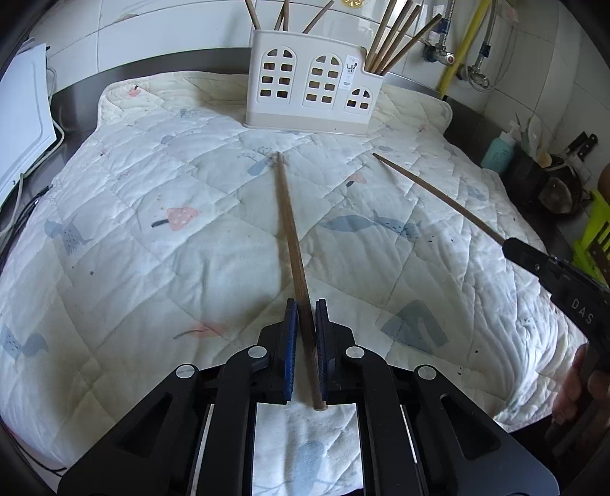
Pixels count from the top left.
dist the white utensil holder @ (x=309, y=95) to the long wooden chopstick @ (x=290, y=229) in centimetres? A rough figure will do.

22 cm

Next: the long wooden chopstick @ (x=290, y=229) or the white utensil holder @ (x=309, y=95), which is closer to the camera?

The long wooden chopstick

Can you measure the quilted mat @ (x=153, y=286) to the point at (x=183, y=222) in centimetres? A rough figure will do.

6 cm

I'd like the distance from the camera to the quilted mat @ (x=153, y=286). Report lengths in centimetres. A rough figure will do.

12 cm

